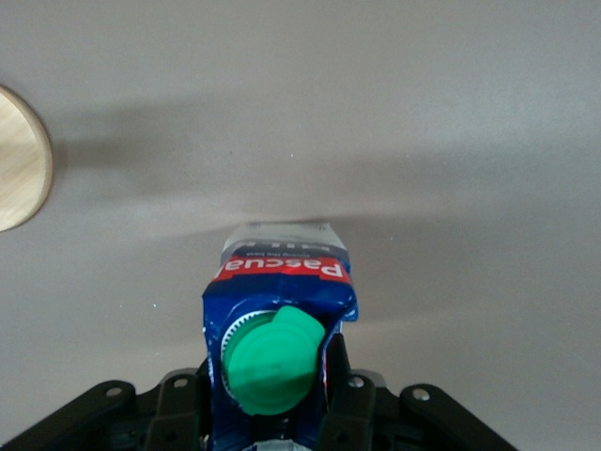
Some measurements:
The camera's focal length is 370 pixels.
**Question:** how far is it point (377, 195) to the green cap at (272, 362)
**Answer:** 0.217m.

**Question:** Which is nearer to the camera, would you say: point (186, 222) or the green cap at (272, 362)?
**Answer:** The green cap at (272, 362).

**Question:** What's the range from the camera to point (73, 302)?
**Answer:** 0.317m.

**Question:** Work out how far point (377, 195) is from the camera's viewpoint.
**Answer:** 0.304m.

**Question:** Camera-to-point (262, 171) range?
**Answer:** 0.299m.

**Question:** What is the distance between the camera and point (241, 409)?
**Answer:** 0.115m.

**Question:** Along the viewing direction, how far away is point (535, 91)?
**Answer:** 0.291m.

